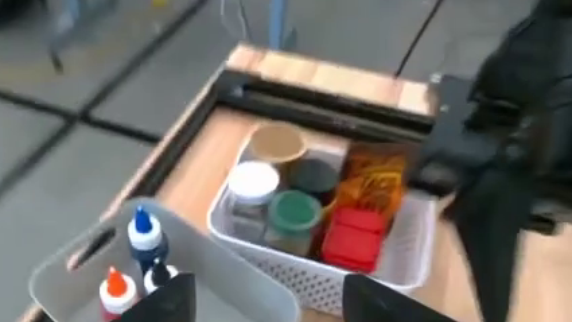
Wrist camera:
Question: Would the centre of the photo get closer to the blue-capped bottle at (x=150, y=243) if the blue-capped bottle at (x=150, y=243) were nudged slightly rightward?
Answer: yes

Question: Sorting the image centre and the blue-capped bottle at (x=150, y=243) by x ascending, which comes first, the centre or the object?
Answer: the object

